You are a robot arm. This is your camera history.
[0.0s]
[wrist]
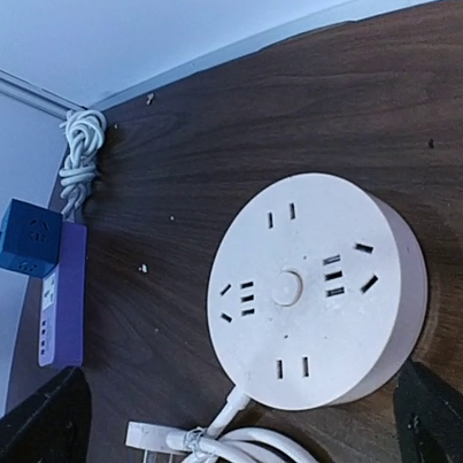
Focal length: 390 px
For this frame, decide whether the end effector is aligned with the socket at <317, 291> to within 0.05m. Yes
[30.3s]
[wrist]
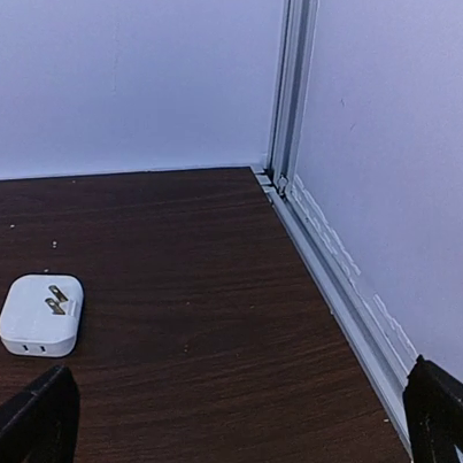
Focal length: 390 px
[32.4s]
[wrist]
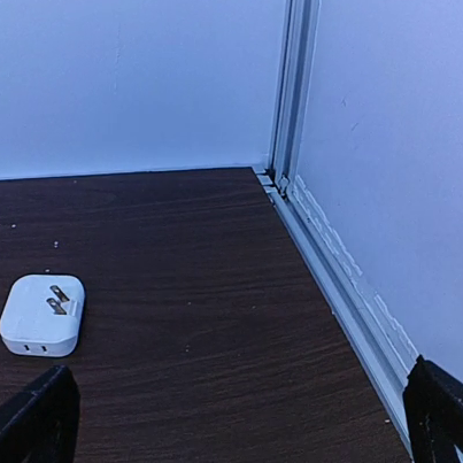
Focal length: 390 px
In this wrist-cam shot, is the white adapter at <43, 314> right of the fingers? No
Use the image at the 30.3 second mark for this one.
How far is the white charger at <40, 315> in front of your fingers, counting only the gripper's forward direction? About 0.114m
